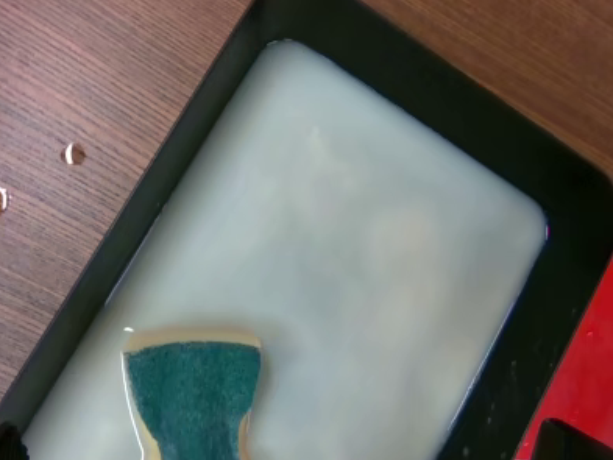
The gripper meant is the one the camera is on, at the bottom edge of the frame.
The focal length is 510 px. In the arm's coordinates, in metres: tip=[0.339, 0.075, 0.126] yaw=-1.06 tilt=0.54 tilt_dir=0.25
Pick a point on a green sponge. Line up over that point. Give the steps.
Green sponge: at (191, 370)
Where the gripper would land: (234, 372)
Offset right in the picture ≈ -0.017 m
Offset up in the picture ≈ 0.001 m
Picture right, in the arm's axes = (cos(yaw), sin(yaw)) = (cos(-1.06), sin(-1.06)) = (0.489, -0.872)
Picture up, in the arm's axes = (-sin(yaw), cos(yaw)) = (0.872, 0.489)
Move = offset right · picture right + offset up · picture up = -0.017 · (0.489, -0.872) + 0.001 · (0.872, 0.489) = (-0.007, 0.015) m
Goal = tip + move = (0.339, 0.075) + (-0.007, 0.015) = (0.332, 0.090) m
Length of the move = √((-0.007)² + 0.015²) = 0.017 m
Already lined up (within 0.02 m)? 0.017 < 0.02, so yes
